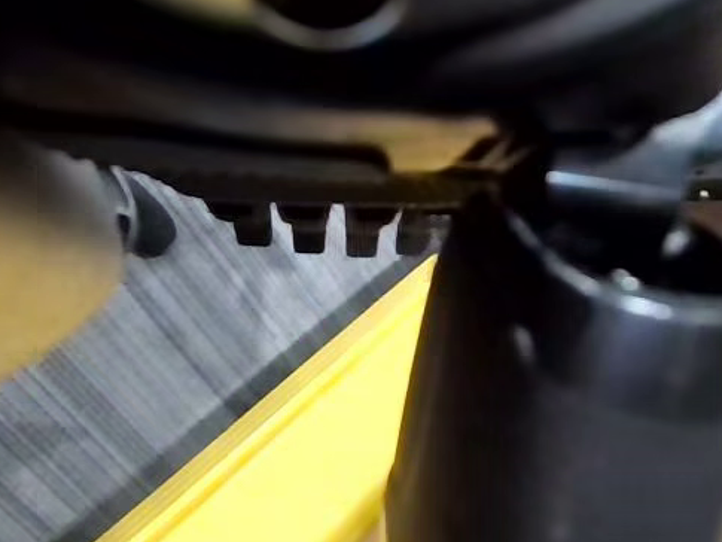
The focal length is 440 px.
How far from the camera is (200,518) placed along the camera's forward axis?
48.6 centimetres

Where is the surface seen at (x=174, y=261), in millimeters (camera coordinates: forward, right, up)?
(599, -255, 11)

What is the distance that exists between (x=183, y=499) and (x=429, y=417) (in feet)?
1.65

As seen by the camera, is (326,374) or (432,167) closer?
(432,167)

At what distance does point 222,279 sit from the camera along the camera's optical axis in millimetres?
633

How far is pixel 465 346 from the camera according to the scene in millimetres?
62

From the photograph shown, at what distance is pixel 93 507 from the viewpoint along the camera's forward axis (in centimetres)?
59.4

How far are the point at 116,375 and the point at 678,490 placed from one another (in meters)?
0.65

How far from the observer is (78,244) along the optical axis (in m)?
0.10

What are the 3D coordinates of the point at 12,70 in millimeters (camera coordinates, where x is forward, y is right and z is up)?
(46, -38, 22)

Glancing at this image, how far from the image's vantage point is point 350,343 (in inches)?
21.75

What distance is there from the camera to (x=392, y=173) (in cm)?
6.5

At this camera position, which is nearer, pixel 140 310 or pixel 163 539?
pixel 163 539

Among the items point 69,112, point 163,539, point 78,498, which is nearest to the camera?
point 69,112

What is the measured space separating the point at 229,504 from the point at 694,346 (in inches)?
21.58

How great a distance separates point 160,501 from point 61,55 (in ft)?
1.79

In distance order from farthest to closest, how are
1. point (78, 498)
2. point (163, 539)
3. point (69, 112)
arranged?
1. point (78, 498)
2. point (163, 539)
3. point (69, 112)

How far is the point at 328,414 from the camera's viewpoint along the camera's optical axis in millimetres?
537

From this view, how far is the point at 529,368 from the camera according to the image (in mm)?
54

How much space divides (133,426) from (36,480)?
4.91 inches

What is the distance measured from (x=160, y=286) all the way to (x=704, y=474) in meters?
0.63

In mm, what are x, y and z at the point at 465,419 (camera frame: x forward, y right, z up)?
(62, 14, -20)
